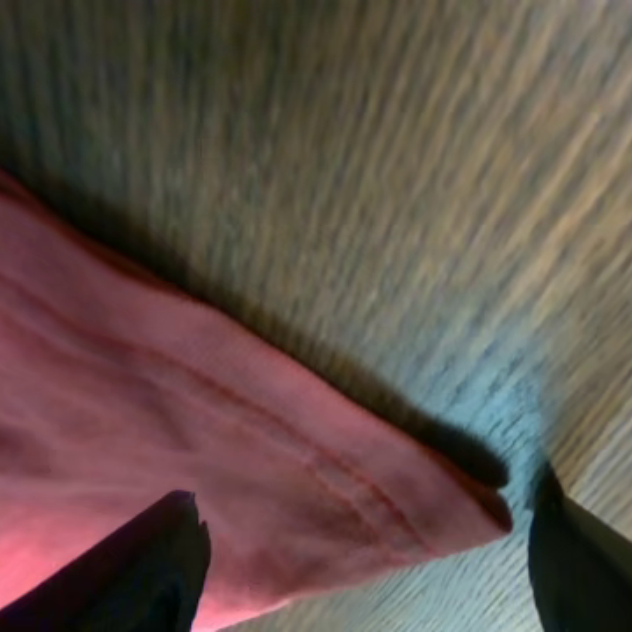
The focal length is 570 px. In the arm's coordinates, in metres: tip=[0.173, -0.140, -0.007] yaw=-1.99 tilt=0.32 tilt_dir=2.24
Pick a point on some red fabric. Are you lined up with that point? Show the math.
Red fabric: at (39, 392)
Where the gripper would land: (367, 513)
Gap right in the picture ≈ -0.053 m
Gap up in the picture ≈ 0.019 m
Picture right, in the arm's axes = (cos(yaw), sin(yaw)) = (cos(-1.99), sin(-1.99)) = (-0.407, -0.913)
Picture up, in the arm's axes = (-sin(yaw), cos(yaw)) = (0.913, -0.407)
Move = gap right × picture right + gap up × picture up = -0.053 × (-0.407, -0.913) + 0.019 × (0.913, -0.407) = (0.039, 0.041) m
New position = tip + move = (0.173, -0.140) + (0.039, 0.041) = (0.212, -0.099) m
Distance to move = √(0.039² + 0.041²) = 0.057 m
Lined up (within 0.02 m)? 0.057 ≥ 0.02, so no
